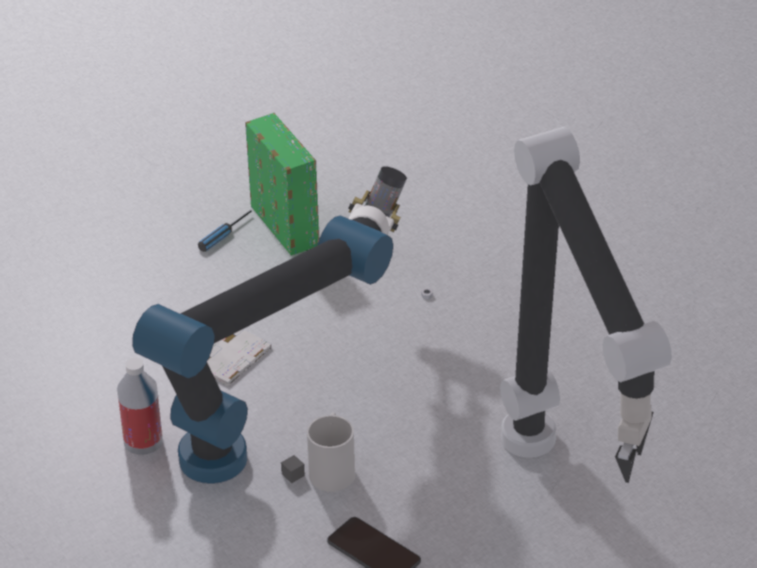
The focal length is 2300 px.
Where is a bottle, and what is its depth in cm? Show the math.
Location: (139, 409)
Endpoints: (119, 408), (158, 403)
Size in the image = sqrt((158 - 119)**2 + (408 - 403)**2) = 39 px
True size ~ 6.7 cm
Distance from the camera = focal length * true size / size in the image = 2300 * 6.7 / 39 = 395.1 cm
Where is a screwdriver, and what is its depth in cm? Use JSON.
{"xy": [219, 234], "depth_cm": 434.7}
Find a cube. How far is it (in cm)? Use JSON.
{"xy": [292, 469], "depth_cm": 386.1}
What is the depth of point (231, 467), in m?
3.863
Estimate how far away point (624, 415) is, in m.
3.460
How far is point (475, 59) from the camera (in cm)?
480.0
